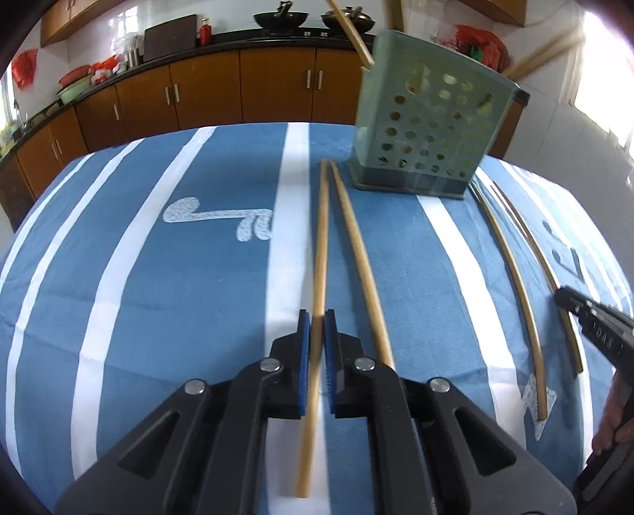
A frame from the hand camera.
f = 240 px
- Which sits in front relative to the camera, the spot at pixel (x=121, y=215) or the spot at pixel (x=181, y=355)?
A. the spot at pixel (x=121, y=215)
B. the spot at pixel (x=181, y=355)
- B. the spot at pixel (x=181, y=355)
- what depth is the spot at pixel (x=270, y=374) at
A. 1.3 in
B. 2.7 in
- B. 2.7 in
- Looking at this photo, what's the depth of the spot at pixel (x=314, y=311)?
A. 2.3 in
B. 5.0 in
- B. 5.0 in
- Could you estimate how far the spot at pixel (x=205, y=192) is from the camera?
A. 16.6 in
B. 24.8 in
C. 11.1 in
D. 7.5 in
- D. 7.5 in
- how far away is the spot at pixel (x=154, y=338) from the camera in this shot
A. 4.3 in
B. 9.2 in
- A. 4.3 in
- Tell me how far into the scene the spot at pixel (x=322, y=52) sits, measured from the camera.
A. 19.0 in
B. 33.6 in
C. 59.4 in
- B. 33.6 in
